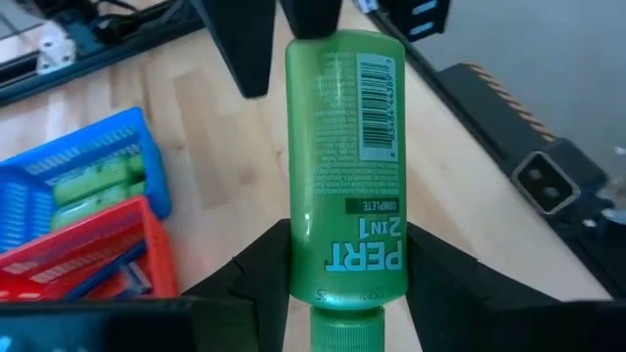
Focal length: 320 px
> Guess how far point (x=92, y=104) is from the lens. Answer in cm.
43.1cm
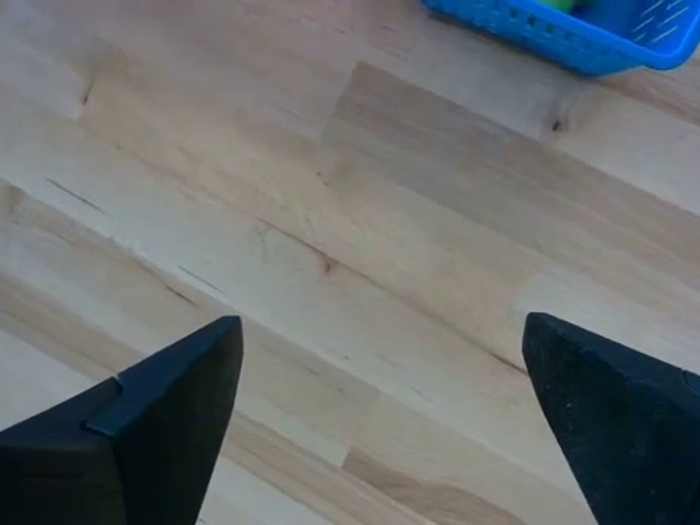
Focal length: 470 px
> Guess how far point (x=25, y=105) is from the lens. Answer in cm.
25.2cm
